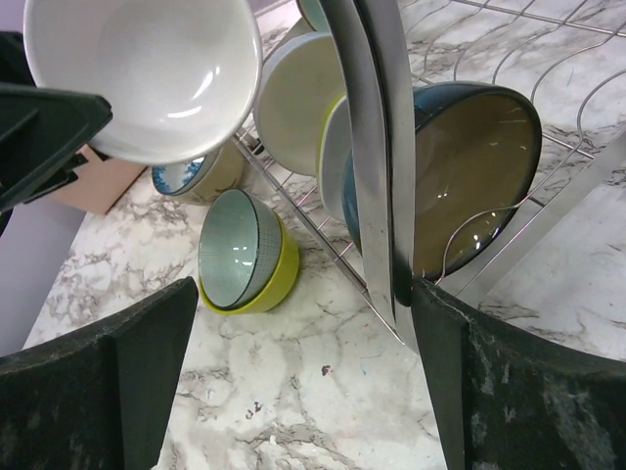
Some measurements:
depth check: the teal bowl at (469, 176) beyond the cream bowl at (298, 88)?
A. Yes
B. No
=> B. No
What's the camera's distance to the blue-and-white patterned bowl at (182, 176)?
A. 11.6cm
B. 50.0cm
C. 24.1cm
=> B. 50.0cm
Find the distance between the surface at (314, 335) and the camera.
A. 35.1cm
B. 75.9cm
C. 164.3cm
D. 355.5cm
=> A. 35.1cm
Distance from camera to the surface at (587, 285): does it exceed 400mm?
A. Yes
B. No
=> B. No
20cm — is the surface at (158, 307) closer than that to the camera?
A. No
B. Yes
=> B. Yes
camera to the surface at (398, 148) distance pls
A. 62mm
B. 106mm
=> B. 106mm
